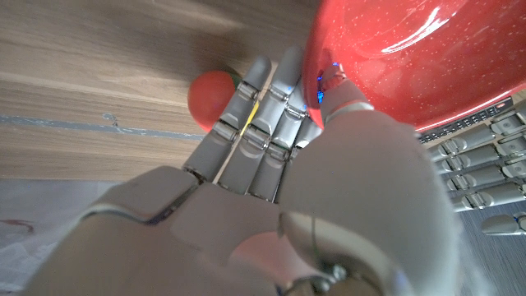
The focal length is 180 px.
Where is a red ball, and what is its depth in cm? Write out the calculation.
Pixel: (212, 87)
Edge pixels: (194, 119), (222, 71)
Apparent size = sqrt((222 - 194)^2 + (119 - 71)^2) = 56 px
Real size: about 4.6 cm
Distance = focal length * real size / apparent size = 180 * 4.6 / 56 = 14.8 cm
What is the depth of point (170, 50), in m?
0.155
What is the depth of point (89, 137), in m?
0.263
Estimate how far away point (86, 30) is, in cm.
13.5
